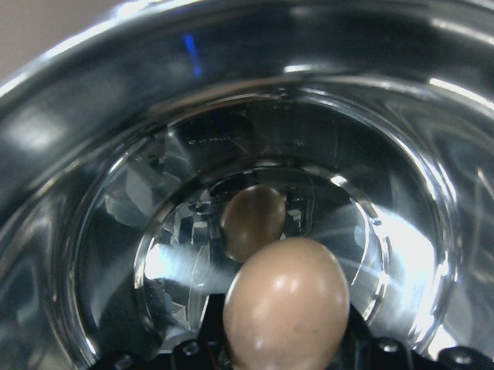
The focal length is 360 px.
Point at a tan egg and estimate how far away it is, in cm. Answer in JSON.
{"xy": [287, 304], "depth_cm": 11.7}
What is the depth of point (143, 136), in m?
0.127
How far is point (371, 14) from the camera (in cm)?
8.2
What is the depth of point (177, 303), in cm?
18.3
